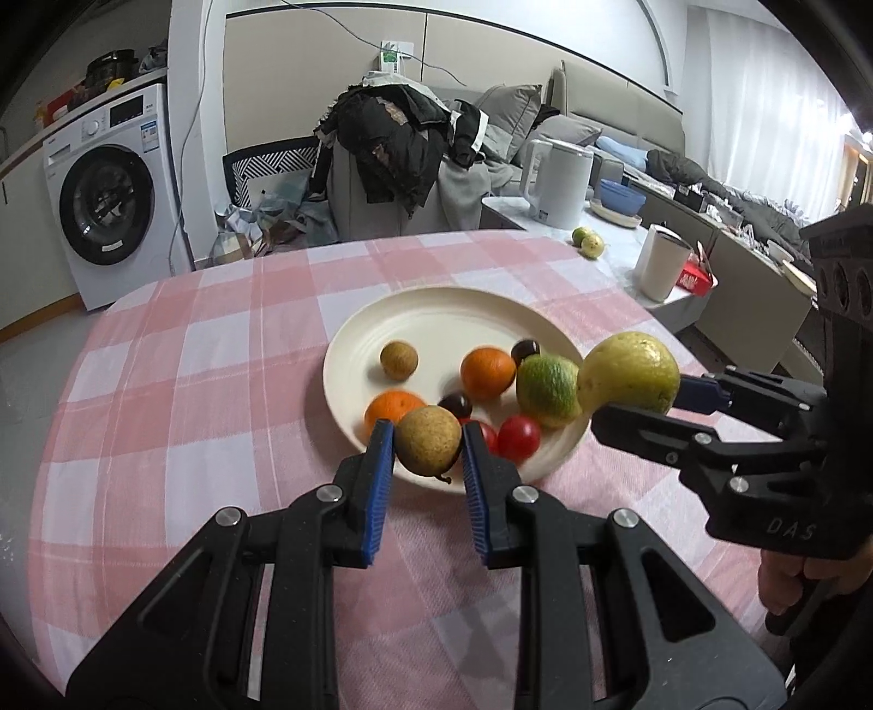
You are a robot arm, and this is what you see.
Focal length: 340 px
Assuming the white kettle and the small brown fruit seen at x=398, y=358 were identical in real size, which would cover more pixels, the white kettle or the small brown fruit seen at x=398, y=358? the small brown fruit
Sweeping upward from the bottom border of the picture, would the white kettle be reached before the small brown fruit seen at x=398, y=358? no
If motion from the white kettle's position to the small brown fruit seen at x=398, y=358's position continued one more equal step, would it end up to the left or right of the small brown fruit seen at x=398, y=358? left
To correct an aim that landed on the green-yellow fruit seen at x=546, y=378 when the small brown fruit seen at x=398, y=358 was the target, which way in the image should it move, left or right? left
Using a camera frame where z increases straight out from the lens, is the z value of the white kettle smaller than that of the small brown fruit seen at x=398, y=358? no
